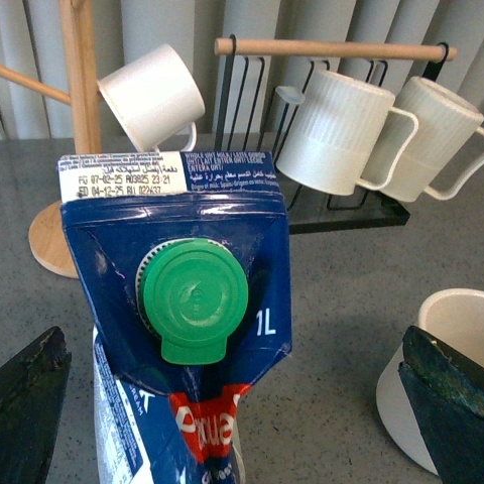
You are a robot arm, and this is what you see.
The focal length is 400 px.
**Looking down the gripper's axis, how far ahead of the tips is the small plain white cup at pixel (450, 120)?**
That'd be 28.4 cm.

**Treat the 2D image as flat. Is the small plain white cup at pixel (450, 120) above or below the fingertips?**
In the 2D image, the small plain white cup at pixel (450, 120) is above the fingertips.

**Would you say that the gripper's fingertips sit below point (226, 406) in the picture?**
No.

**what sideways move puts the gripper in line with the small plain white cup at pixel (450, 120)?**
Should be 22.0 cm to the right.

